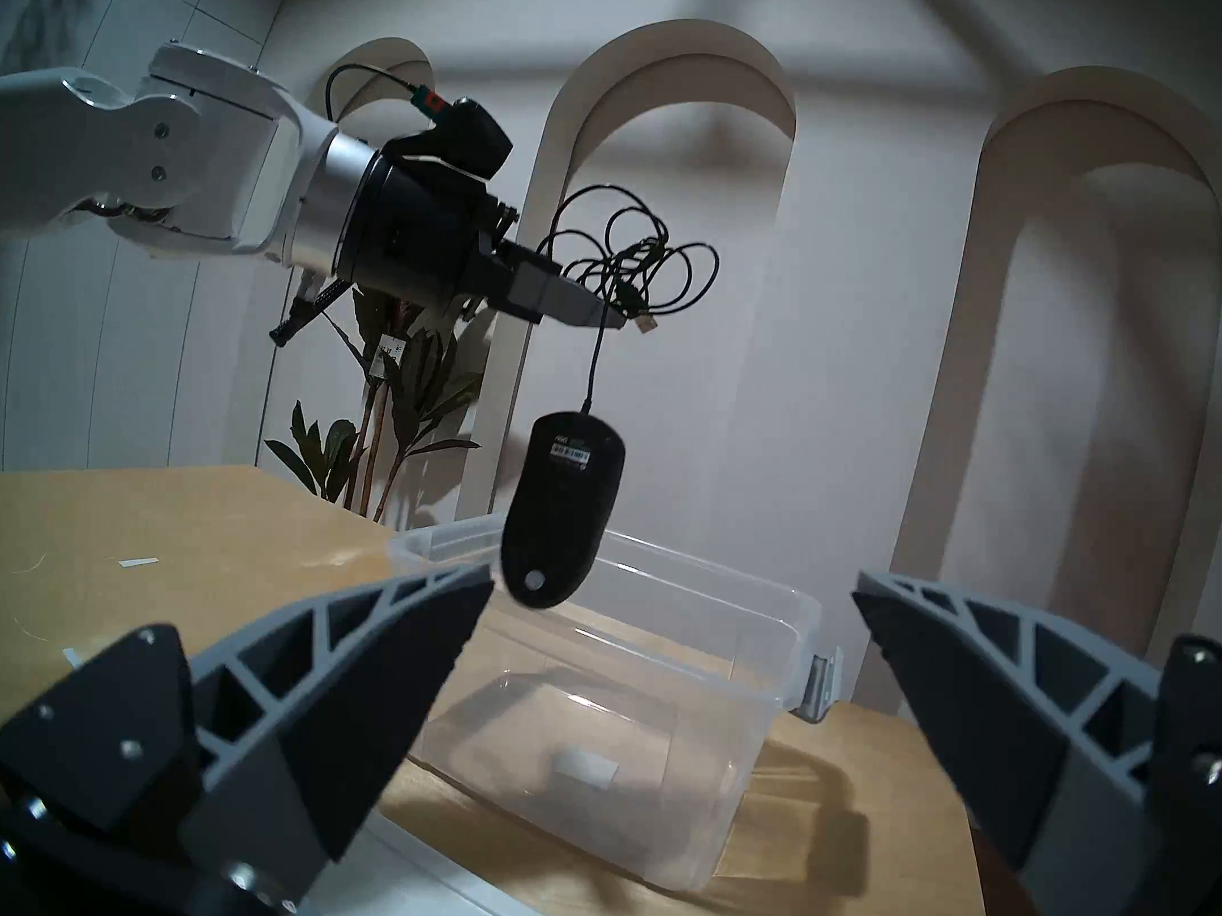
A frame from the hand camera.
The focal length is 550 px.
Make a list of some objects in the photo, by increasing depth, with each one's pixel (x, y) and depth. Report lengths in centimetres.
1. clear plastic box: [628, 719]; 29.7 cm
2. green potted plant: [407, 355]; 161.0 cm

